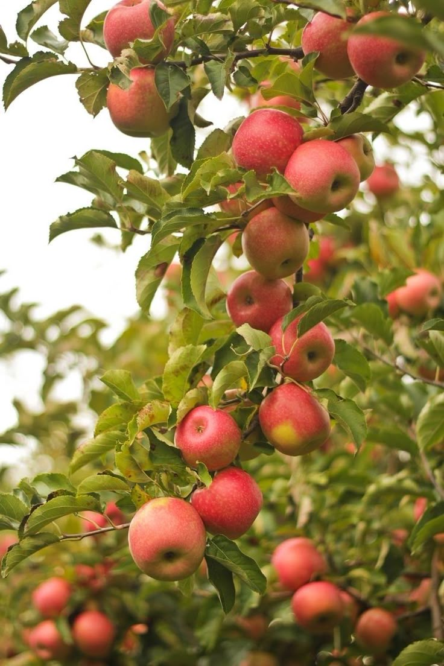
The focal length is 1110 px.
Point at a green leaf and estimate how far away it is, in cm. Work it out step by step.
Location: (154, 270)
Edge pixels: (139, 303), (169, 236)
Size in the image = sqrt((169 - 139)^2 + (303 - 236)^2) = 73 px
Physical size: about 7.5 cm
Depth = focal length * physical size / size in the image = 1110 * 7.5 / 73 = 114.0 cm
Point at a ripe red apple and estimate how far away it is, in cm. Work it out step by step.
Location: (167, 539)
Edge pixels: (160, 497), (174, 580)
Size in the image = sqrt((174 - 160)^2 + (580 - 497)^2) = 84 px
Physical size: about 7.4 cm
Depth = focal length * physical size / size in the image = 1110 * 7.4 / 84 = 97.8 cm
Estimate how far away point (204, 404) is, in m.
1.05
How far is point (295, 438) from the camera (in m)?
1.01
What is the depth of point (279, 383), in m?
1.05
